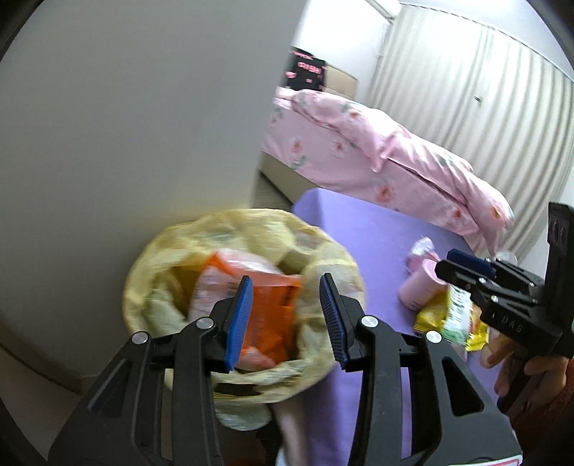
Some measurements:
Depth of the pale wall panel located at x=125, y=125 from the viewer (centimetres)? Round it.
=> roughly 14 cm
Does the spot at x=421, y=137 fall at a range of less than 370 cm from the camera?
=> yep
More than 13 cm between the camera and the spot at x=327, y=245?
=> yep
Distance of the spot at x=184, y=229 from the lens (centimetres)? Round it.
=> roughly 22 cm
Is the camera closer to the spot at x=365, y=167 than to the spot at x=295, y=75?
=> yep
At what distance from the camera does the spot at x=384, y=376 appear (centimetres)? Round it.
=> roughly 5 cm
